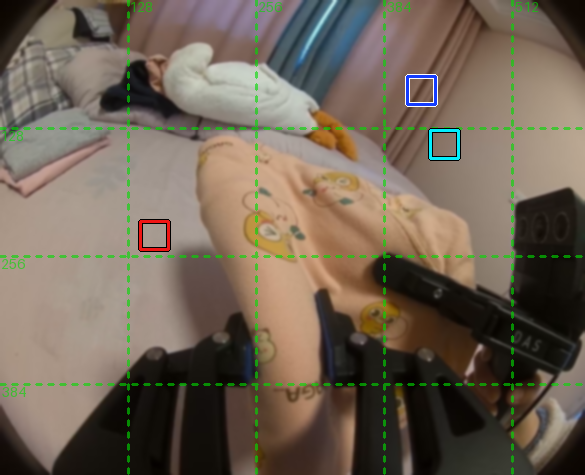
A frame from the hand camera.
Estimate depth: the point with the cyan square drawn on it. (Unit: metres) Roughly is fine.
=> 1.23 metres.
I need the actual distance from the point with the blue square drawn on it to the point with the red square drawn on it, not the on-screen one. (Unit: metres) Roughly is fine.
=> 1.66 metres.
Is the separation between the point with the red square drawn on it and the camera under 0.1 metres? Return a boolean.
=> False
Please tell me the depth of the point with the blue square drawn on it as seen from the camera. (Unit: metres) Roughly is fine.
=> 1.08 metres.
